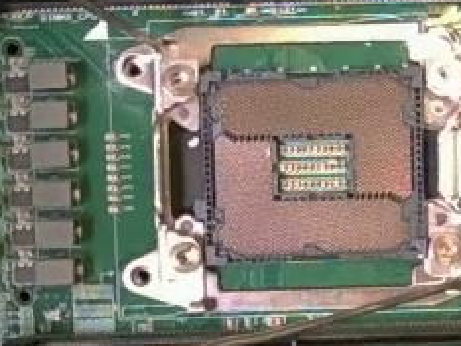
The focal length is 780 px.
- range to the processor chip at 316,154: 0.208 meters
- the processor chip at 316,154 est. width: 0.057 meters
